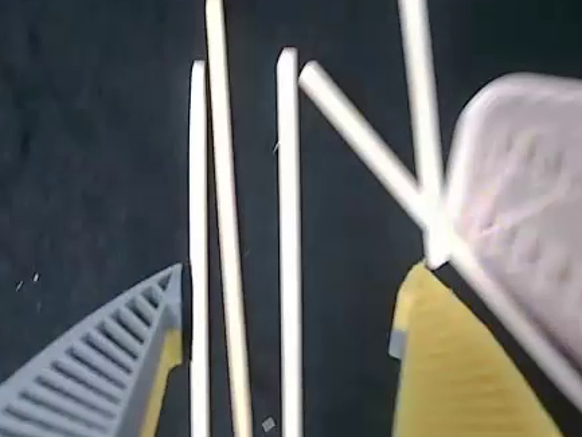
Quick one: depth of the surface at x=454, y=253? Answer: approx. 25 cm
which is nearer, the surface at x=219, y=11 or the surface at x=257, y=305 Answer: the surface at x=219, y=11
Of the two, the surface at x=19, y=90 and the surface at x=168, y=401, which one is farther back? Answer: the surface at x=168, y=401
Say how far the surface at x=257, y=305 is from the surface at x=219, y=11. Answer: approx. 12 cm
